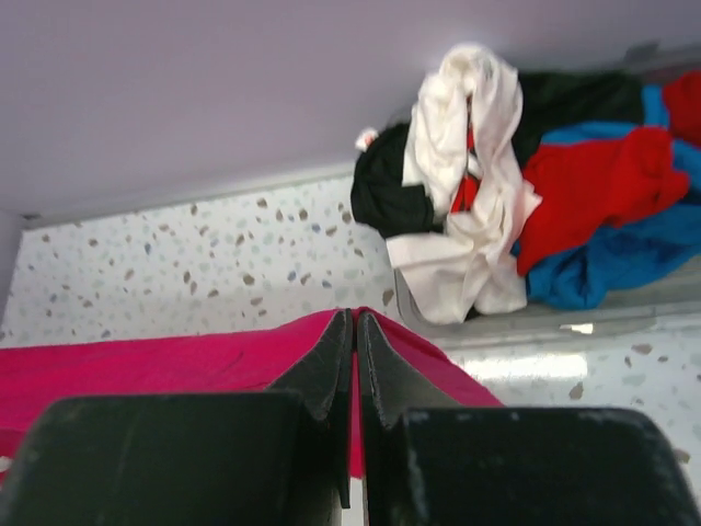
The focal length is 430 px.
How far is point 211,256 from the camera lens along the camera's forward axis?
0.69 m

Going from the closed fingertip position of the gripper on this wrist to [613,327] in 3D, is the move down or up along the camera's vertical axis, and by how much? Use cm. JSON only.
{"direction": "down", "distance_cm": 5.0}

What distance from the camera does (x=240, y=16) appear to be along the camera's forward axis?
444 millimetres

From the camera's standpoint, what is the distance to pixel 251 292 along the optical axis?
0.65 m

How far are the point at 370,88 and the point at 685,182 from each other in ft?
1.16

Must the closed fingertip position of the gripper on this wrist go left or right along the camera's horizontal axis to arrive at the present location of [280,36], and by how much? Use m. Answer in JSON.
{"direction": "left", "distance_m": 0.084}

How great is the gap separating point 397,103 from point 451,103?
0.11 m

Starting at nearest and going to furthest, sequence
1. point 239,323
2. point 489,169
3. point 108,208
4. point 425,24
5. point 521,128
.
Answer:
point 425,24
point 489,169
point 521,128
point 239,323
point 108,208

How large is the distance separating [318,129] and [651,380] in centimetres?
52.5

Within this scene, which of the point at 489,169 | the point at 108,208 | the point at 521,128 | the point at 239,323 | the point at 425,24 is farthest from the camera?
the point at 108,208

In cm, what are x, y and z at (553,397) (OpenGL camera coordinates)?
(22.9, -15.0, -50.4)

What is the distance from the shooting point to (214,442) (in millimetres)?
32

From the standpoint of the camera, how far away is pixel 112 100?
55.1 centimetres

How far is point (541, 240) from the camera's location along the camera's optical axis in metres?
0.46

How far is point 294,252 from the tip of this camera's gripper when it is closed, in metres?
0.52

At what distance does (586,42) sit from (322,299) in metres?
0.45

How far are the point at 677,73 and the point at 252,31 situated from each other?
1.625ft

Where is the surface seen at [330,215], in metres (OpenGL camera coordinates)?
(-0.044, 0.083, -0.656)

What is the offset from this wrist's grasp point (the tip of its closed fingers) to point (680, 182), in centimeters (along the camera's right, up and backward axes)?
(28.8, 9.6, -23.0)

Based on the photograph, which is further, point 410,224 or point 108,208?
point 108,208

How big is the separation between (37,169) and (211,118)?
0.34 meters

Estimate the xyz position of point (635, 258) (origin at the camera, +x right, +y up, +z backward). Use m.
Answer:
(0.314, 0.013, -0.484)

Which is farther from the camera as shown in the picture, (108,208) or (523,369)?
(108,208)

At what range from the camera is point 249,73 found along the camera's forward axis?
0.52 m

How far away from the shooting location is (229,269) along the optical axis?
0.68m

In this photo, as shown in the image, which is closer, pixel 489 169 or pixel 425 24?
pixel 425 24

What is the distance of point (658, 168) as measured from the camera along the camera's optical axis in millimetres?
376
